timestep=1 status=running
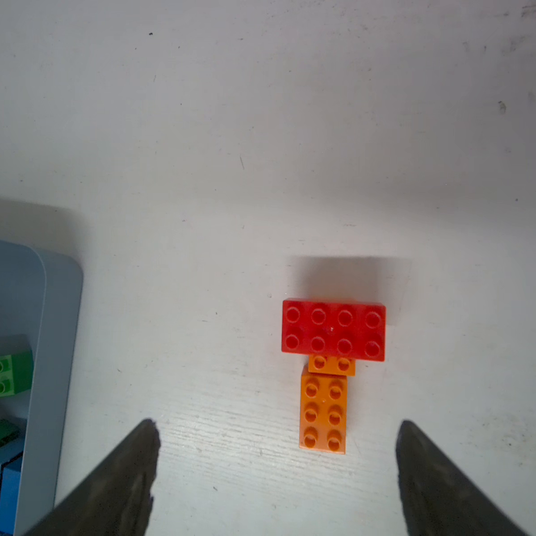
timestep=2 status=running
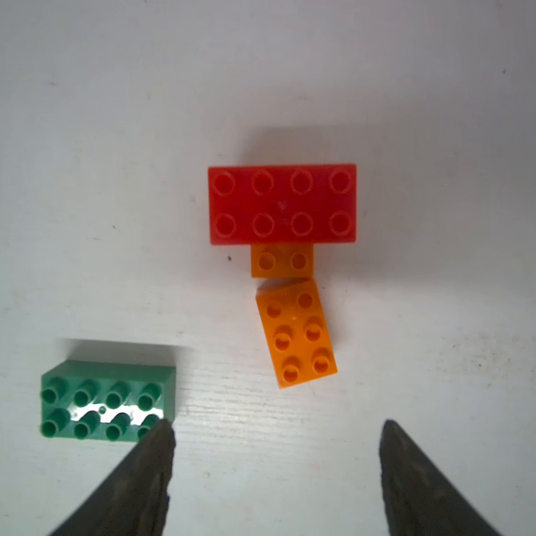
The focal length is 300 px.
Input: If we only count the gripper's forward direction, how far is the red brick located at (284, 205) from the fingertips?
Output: 0.066 metres.
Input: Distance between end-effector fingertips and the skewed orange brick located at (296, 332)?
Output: Something like 0.063 metres.
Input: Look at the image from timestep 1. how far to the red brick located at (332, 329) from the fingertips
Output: I estimate 0.100 metres.
